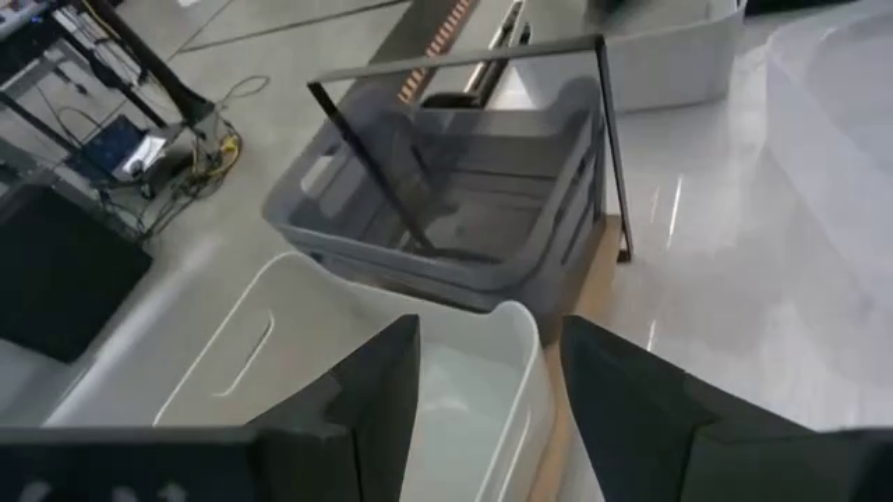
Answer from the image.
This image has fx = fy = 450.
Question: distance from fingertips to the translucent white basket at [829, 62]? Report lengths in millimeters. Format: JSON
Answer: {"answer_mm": 377}

